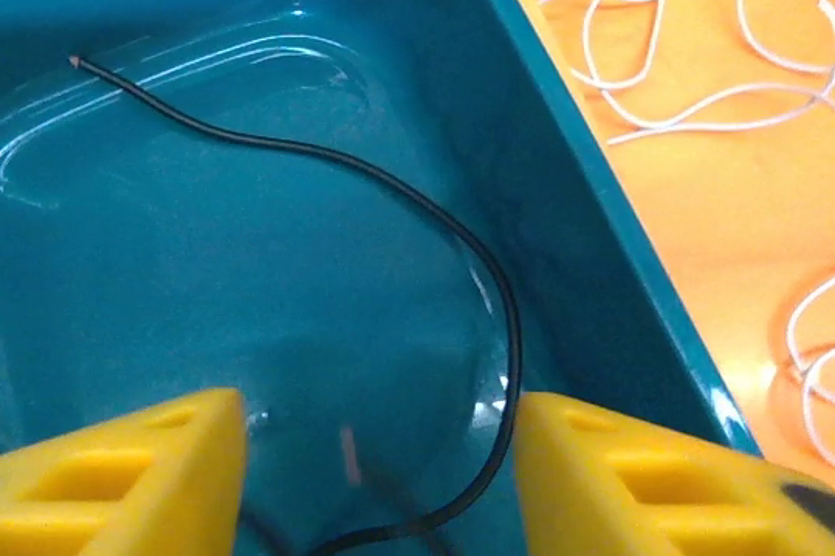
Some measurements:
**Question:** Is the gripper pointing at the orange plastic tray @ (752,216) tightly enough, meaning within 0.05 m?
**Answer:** No.

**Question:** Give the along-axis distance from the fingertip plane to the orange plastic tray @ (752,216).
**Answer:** Approx. 4 in.

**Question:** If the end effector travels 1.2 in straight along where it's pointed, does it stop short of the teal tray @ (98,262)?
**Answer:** Yes.

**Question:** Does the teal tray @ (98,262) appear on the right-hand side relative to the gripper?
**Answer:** No.

